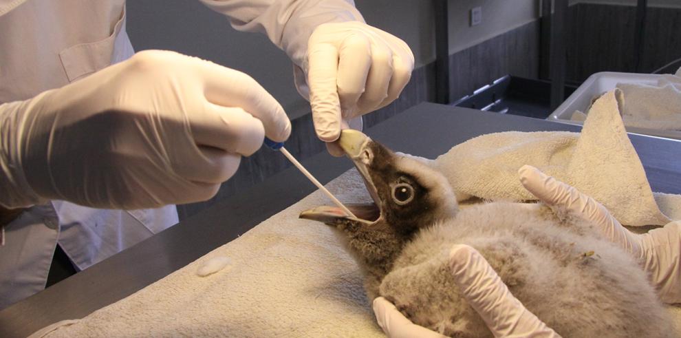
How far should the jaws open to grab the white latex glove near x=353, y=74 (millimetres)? 103 millimetres
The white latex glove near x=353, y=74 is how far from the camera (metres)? 0.858 metres
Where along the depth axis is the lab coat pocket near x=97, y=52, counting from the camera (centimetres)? 98.7 centimetres
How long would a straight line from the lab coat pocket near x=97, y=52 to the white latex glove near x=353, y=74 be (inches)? 12.4 inches
